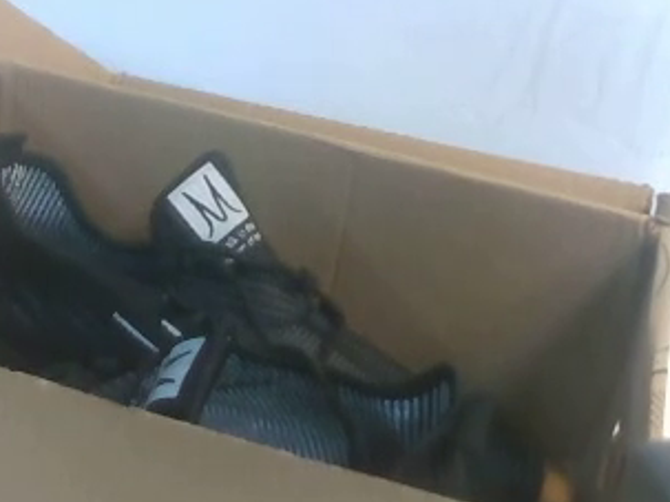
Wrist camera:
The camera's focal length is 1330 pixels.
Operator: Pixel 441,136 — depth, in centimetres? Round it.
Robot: Close to 80 centimetres.
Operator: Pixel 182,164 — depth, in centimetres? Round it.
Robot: Close to 58 centimetres.
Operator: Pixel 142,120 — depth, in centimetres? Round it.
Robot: Close to 58 centimetres.
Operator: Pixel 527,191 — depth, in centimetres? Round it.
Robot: Close to 54 centimetres.
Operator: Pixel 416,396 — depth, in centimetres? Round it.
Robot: Close to 43 centimetres.
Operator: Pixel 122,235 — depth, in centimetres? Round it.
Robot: Close to 60 centimetres.
